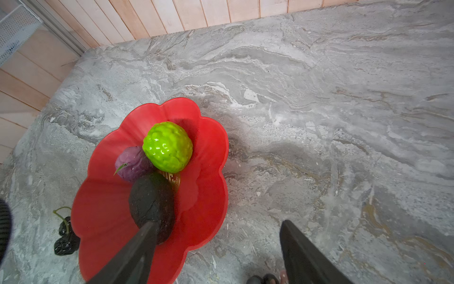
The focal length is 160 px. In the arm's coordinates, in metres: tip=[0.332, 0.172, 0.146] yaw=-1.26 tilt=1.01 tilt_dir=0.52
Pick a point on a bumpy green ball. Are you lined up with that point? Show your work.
Bumpy green ball: pixel (168, 143)
Where the gripper would land if it went straight down: (247, 231)
Error right in the picture ≈ -0.087 m
Error up in the picture ≈ 0.099 m
Picture right, in the arm's axes = (cos(yaw), sin(yaw)) = (cos(-1.26), sin(-1.26)) = (0.306, -0.952)
Picture up, in the arm's axes = (-sin(yaw), cos(yaw)) = (0.952, 0.306)
Move = error right · picture right + error up · picture up = -0.087 · (0.306, -0.952) + 0.099 · (0.952, 0.306) = (0.068, 0.113) m
Target = tip + move = (0.332, 0.172) + (0.068, 0.113) = (0.400, 0.285) m
Length of the move = √(0.068² + 0.113²) = 0.132 m
Lined up (within 0.02 m)? 0.132 ≥ 0.02, so no
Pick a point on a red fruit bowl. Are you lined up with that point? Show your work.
Red fruit bowl: pixel (104, 226)
Where the gripper would land if it went straight down: (247, 231)
Error right in the picture ≈ -0.207 m
Error up in the picture ≈ 0.009 m
Picture right, in the arm's axes = (cos(yaw), sin(yaw)) = (cos(-1.26), sin(-1.26)) = (0.306, -0.952)
Picture up, in the arm's axes = (-sin(yaw), cos(yaw)) = (0.952, 0.306)
Move = error right · picture right + error up · picture up = -0.207 · (0.306, -0.952) + 0.009 · (0.952, 0.306) = (-0.055, 0.200) m
Target = tip + move = (0.332, 0.172) + (-0.055, 0.200) = (0.277, 0.372) m
Length of the move = √((-0.055)² + 0.200²) = 0.207 m
Lined up (within 0.02 m)? 0.207 ≥ 0.02, so no
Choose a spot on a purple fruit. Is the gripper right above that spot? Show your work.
Purple fruit: pixel (133, 164)
Where the gripper would land if it went straight down: (247, 231)
Error right in the picture ≈ -0.154 m
Error up in the picture ≈ 0.086 m
Picture right, in the arm's axes = (cos(yaw), sin(yaw)) = (cos(-1.26), sin(-1.26)) = (0.306, -0.952)
Picture up, in the arm's axes = (-sin(yaw), cos(yaw)) = (0.952, 0.306)
Move = error right · picture right + error up · picture up = -0.154 · (0.306, -0.952) + 0.086 · (0.952, 0.306) = (0.035, 0.173) m
Target = tip + move = (0.332, 0.172) + (0.035, 0.173) = (0.367, 0.345) m
Length of the move = √(0.035² + 0.173²) = 0.177 m
Lined up (within 0.02 m)? 0.177 ≥ 0.02, so no
